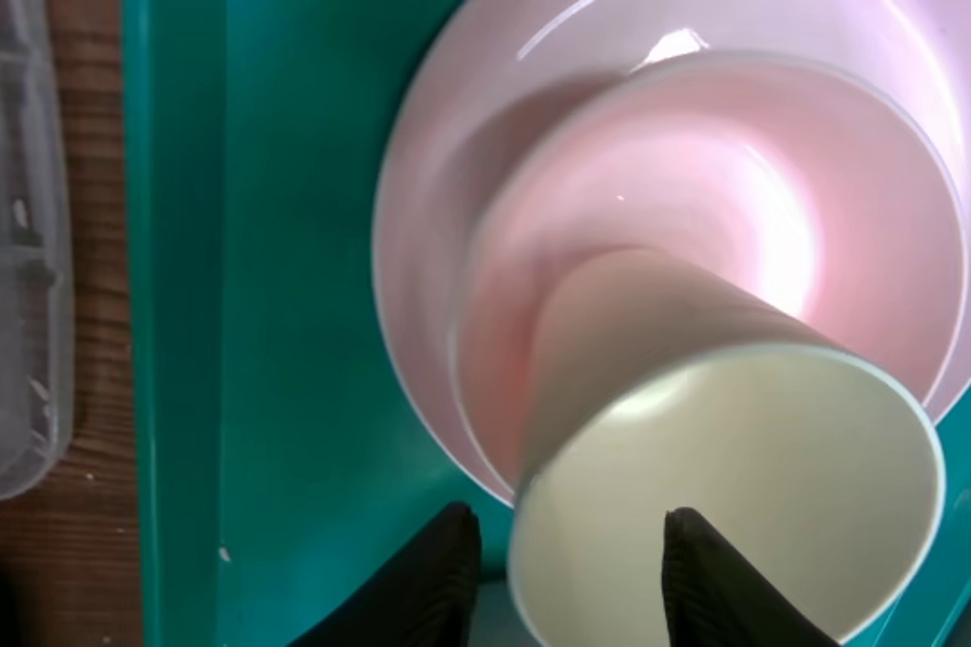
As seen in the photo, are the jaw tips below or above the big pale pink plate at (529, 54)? below
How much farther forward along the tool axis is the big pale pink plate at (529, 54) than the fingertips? 0.086m
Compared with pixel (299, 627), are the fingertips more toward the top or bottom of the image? top
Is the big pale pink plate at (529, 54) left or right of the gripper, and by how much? left 0.010m
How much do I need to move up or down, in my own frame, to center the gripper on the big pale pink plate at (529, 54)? up 0.069m
